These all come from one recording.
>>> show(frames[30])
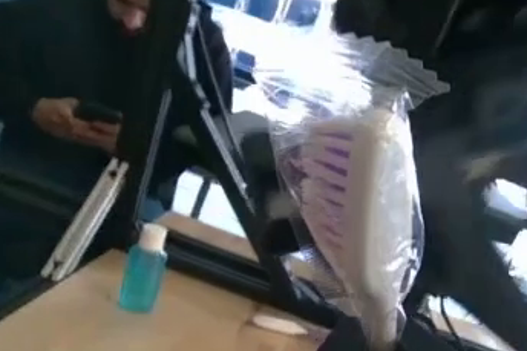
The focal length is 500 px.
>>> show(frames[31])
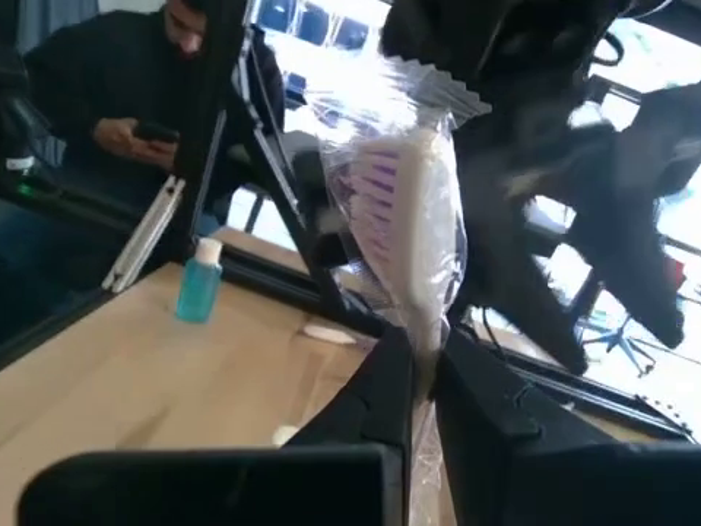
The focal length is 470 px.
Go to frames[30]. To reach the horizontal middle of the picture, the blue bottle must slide right.
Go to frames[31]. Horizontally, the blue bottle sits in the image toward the left.
